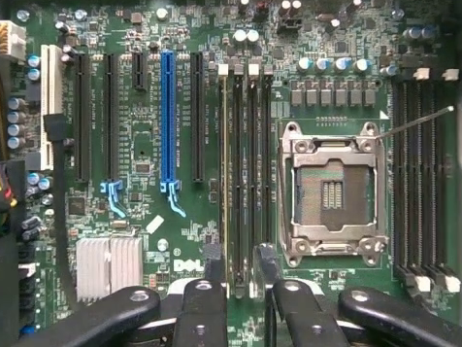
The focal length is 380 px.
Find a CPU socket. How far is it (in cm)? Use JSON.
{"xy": [331, 190], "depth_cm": 27.3}
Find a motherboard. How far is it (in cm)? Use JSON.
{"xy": [172, 121], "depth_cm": 26.7}
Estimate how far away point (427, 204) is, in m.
0.271
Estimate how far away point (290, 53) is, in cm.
27.7
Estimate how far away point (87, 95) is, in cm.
27.2
